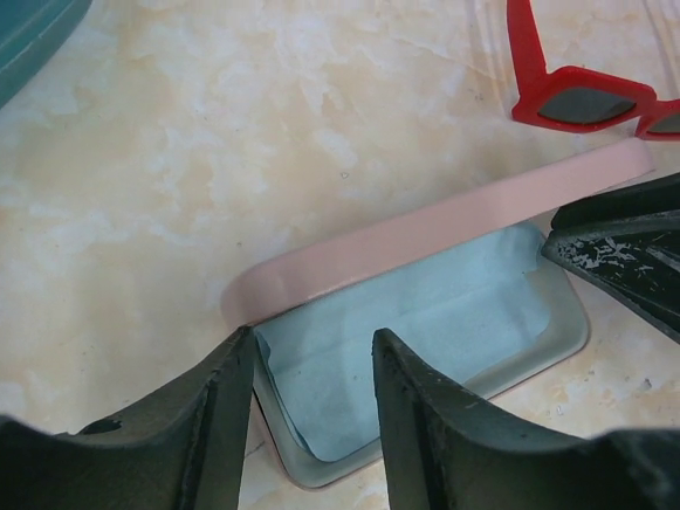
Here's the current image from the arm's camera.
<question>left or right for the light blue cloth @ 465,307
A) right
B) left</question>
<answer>A) right</answer>
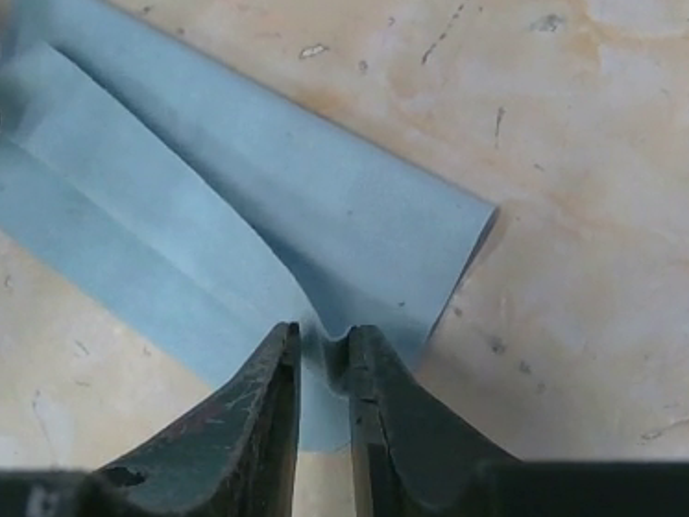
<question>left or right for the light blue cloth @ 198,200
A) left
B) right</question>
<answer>A) left</answer>
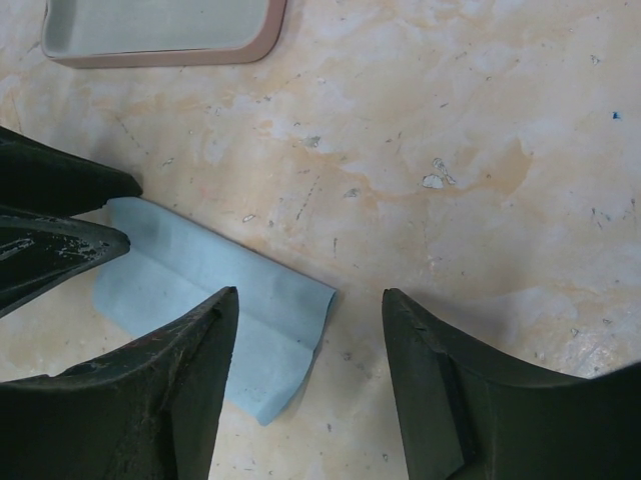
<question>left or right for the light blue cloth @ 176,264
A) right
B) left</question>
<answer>B) left</answer>
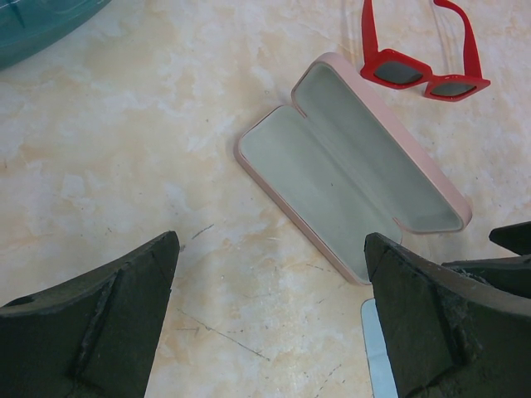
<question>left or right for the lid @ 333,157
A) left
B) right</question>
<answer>B) right</answer>
